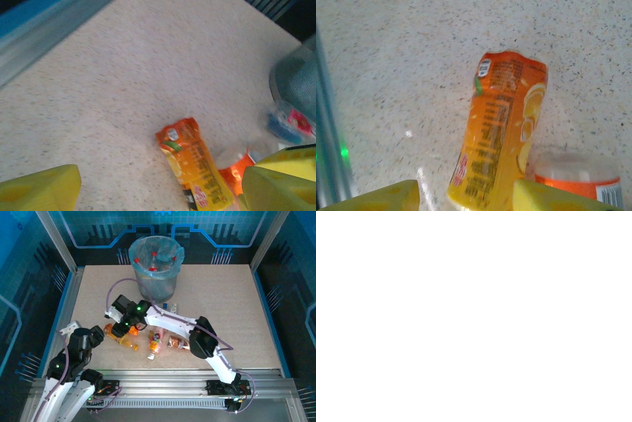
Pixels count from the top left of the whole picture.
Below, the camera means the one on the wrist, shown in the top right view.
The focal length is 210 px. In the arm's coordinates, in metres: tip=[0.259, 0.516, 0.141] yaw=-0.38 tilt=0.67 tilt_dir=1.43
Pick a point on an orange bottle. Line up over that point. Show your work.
Orange bottle: at (504, 152)
Where the gripper would land: (480, 175)
Offset right in the picture ≈ 0.017 m
Offset up in the picture ≈ 0.016 m
Picture right, in the arm's axes = (cos(yaw), sin(yaw)) = (cos(-0.38), sin(-0.38)) = (0.929, -0.371)
Picture up, in the arm's axes = (-sin(yaw), cos(yaw)) = (0.371, 0.929)
Move = offset right × picture right + offset up × picture up = 0.017 × (0.929, -0.371) + 0.016 × (0.371, 0.929) = (0.022, 0.009) m
Goal = tip + move = (0.259, 0.516) + (0.022, 0.009) = (0.281, 0.525) m
Length of the move = √(0.022² + 0.009²) = 0.024 m
Lined up to begin with (within 0.02 m)? 0.024 ≥ 0.02, so no
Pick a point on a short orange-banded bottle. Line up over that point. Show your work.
Short orange-banded bottle: at (575, 177)
Where the gripper would land: (480, 175)
Offset right in the picture ≈ 0.064 m
Offset up in the picture ≈ 0.000 m
Picture right, in the arm's axes = (cos(yaw), sin(yaw)) = (cos(-0.38), sin(-0.38)) = (0.929, -0.371)
Picture up, in the arm's axes = (-sin(yaw), cos(yaw)) = (0.371, 0.929)
Move = offset right × picture right + offset up × picture up = 0.064 × (0.929, -0.371) + 0.000 × (0.371, 0.929) = (0.059, -0.024) m
Goal = tip + move = (0.259, 0.516) + (0.059, -0.024) = (0.318, 0.492) m
Length of the move = √(0.059² + (-0.024)²) = 0.064 m
Lined up to begin with (within 0.02 m)? 0.064 ≥ 0.02, so no
